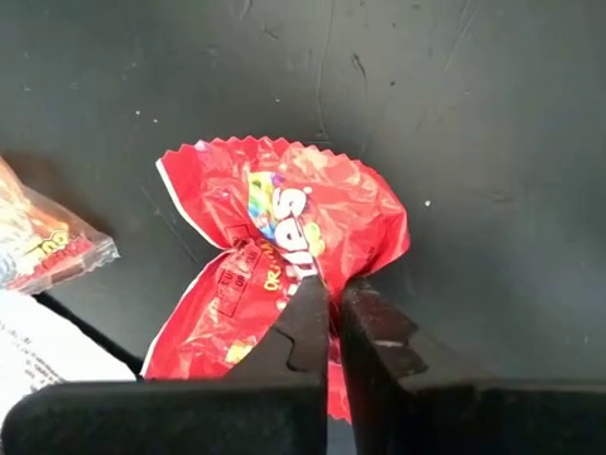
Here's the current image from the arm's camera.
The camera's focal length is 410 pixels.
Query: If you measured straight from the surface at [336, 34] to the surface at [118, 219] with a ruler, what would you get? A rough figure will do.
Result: It's about 9 cm.
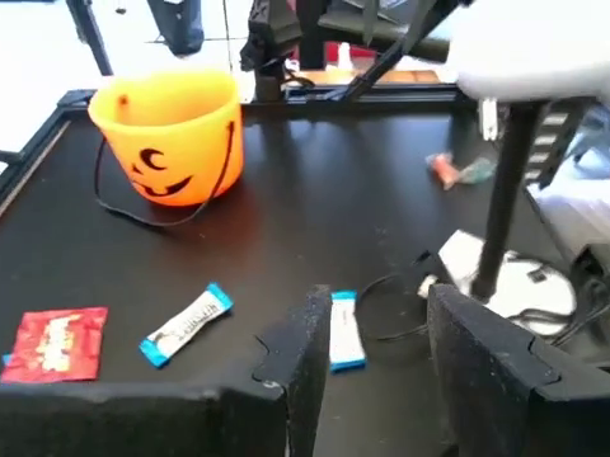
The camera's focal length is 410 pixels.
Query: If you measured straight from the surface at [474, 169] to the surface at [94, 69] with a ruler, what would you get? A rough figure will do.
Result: It's about 305 cm.
